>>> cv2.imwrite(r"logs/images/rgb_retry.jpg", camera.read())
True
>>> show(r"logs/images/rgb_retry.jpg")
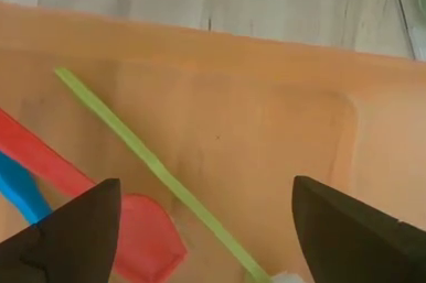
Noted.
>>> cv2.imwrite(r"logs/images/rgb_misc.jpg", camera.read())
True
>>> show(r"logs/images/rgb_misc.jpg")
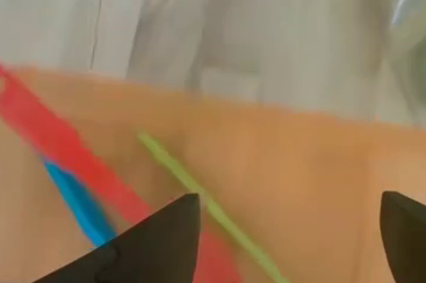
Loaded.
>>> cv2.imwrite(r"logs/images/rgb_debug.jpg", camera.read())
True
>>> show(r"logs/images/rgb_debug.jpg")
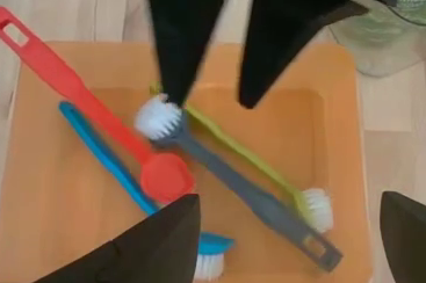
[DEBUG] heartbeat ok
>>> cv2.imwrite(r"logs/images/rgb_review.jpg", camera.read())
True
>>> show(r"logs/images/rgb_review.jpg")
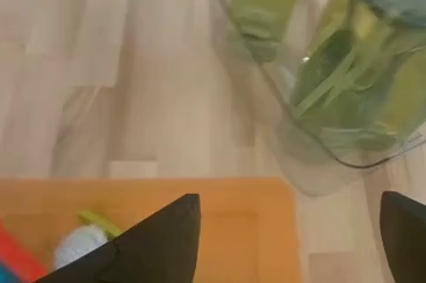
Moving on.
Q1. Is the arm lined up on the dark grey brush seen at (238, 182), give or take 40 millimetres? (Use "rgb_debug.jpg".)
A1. no

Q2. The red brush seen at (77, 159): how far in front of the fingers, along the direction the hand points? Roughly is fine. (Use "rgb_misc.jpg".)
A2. Approx. 90 millimetres.

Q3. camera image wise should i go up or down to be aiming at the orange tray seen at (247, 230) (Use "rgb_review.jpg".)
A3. In the picture, down.

